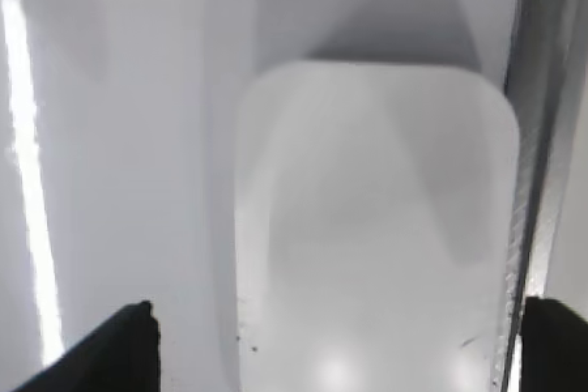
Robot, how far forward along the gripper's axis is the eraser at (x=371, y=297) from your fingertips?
38 millimeters
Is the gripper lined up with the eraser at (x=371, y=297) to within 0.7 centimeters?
no
